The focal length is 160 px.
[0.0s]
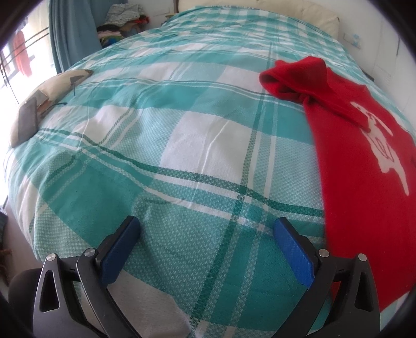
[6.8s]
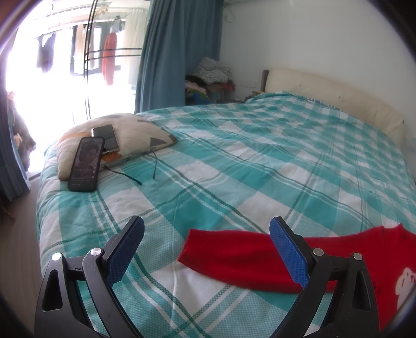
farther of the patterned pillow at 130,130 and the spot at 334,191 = the patterned pillow at 130,130
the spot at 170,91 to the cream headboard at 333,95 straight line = 1.67 m
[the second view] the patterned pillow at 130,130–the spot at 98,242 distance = 0.38 m
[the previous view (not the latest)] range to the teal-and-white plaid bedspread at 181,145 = 0.15 m
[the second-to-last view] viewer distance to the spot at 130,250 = 0.08 m
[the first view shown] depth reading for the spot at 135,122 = 0.18 m
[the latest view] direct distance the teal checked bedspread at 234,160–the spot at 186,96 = 1.62 m
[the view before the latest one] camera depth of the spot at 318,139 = 0.14 m
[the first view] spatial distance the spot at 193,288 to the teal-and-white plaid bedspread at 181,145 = 0.12 m
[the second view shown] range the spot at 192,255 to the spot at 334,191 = 0.36 m
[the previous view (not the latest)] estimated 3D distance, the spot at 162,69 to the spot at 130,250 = 0.32 m
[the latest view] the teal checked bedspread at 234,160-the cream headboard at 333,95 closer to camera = the teal checked bedspread
